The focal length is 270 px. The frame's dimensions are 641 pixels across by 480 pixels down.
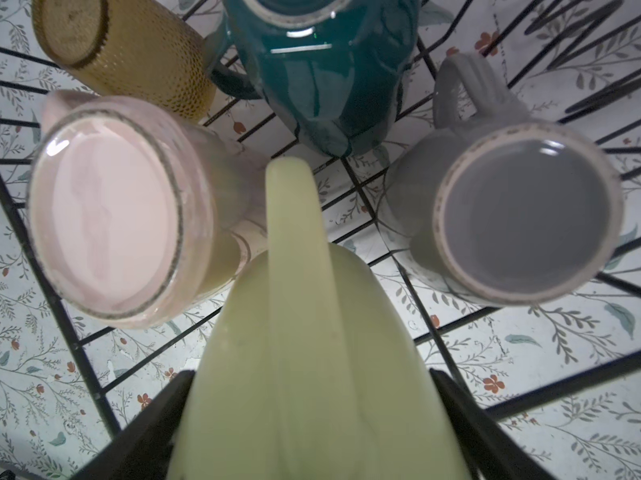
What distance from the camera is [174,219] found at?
0.094m

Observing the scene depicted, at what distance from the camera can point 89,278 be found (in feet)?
0.331

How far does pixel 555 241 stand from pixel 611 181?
20 millimetres

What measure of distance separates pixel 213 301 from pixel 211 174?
182 millimetres

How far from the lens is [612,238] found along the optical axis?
8.1cm

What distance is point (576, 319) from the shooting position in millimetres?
202

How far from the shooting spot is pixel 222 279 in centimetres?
12.7

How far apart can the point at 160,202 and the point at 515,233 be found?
0.397ft

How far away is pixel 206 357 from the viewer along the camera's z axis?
8.0 cm

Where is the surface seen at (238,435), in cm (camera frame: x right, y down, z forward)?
(-1.9, 4.1, 6.1)

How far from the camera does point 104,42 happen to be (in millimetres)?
136

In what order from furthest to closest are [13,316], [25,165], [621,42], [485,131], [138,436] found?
[13,316] > [25,165] > [621,42] > [485,131] > [138,436]

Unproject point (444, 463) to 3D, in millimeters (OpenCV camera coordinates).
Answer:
(28, 47, 62)

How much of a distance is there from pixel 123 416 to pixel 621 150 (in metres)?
0.489

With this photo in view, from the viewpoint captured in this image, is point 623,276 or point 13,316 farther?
point 13,316

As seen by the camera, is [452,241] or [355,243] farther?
[355,243]

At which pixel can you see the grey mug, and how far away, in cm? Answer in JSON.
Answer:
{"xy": [522, 216], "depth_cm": 8.8}

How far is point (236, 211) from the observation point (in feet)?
0.392

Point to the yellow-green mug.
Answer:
(298, 291)
